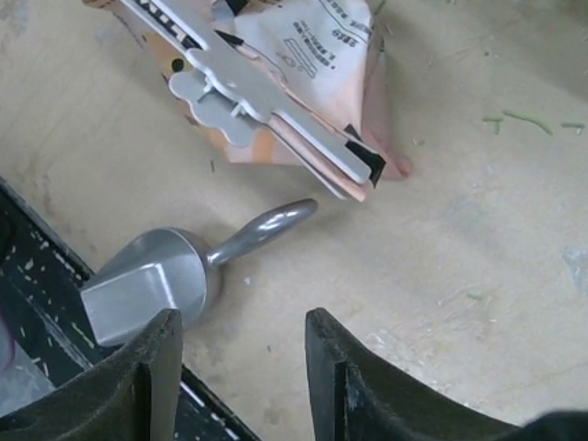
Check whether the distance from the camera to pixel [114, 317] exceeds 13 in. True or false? true
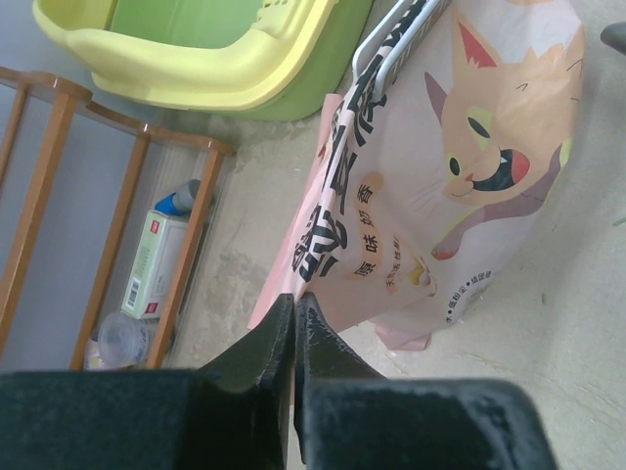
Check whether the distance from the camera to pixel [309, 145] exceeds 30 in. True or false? false
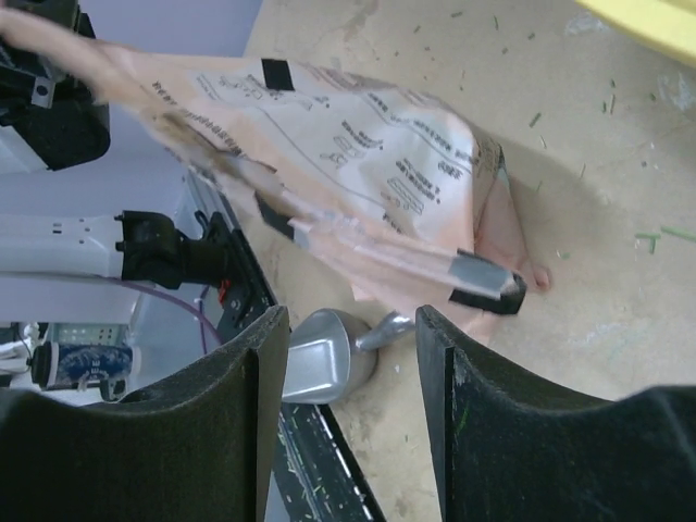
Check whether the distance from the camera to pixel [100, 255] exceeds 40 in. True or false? false
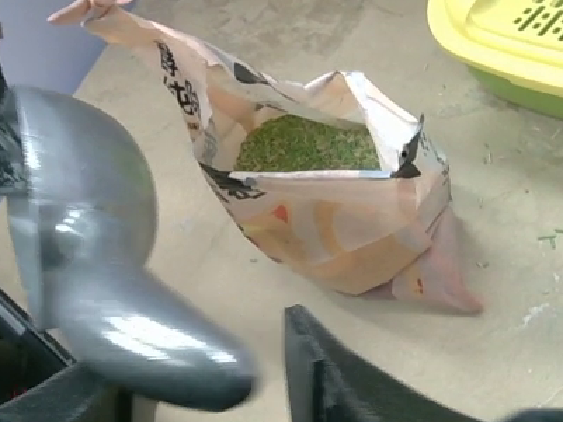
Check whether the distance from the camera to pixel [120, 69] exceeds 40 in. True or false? false
